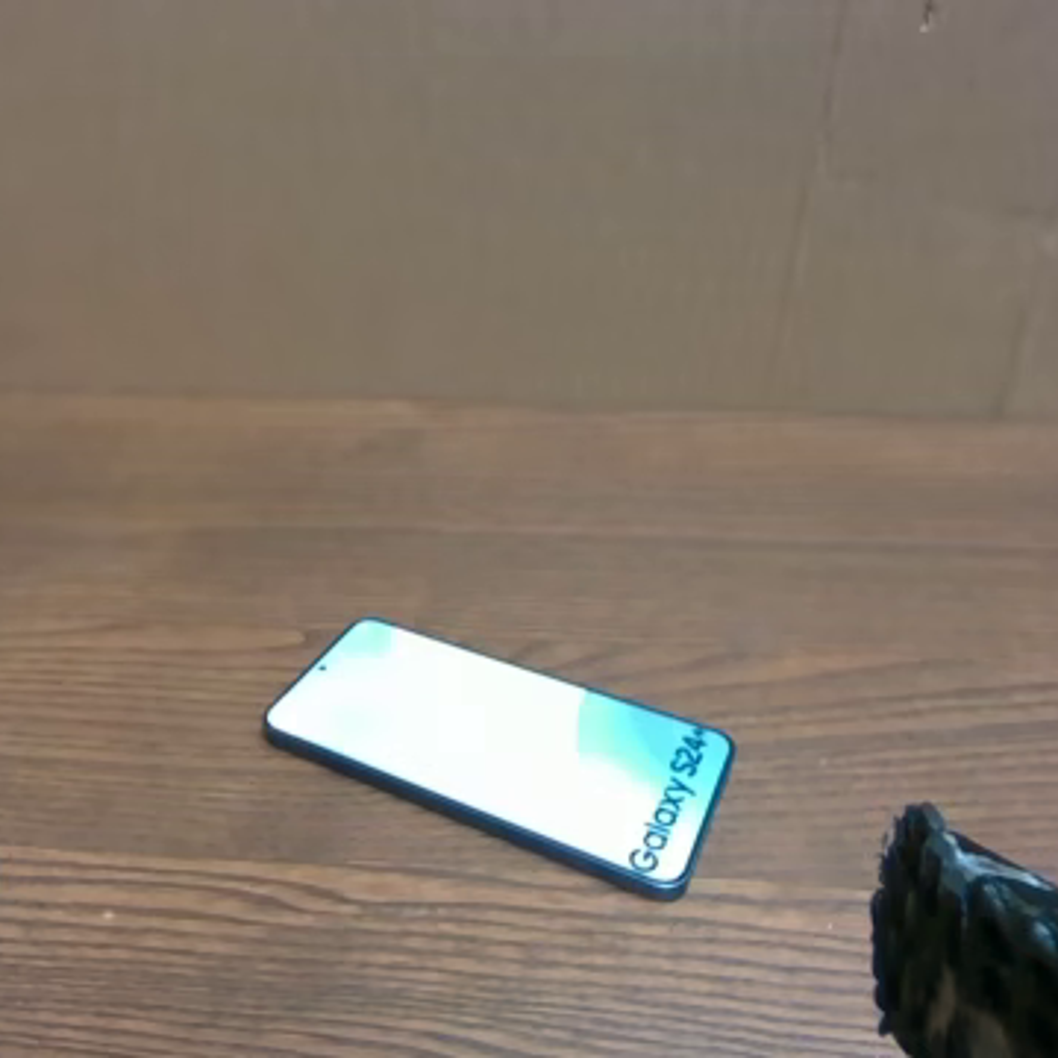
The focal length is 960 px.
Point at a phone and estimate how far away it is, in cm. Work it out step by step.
Location: (498, 747)
Opposite edges: (290, 685), (712, 820)
Span in the image = √((712 - 290)² + (820 - 685)²) = 443 px
Physical span ≈ 16.1 cm
Depth = focal length · physical span / span in the image = 960 · 16.1 / 443 = 34.9 cm
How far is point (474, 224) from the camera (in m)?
0.573
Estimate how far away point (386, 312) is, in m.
0.603
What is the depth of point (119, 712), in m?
0.369
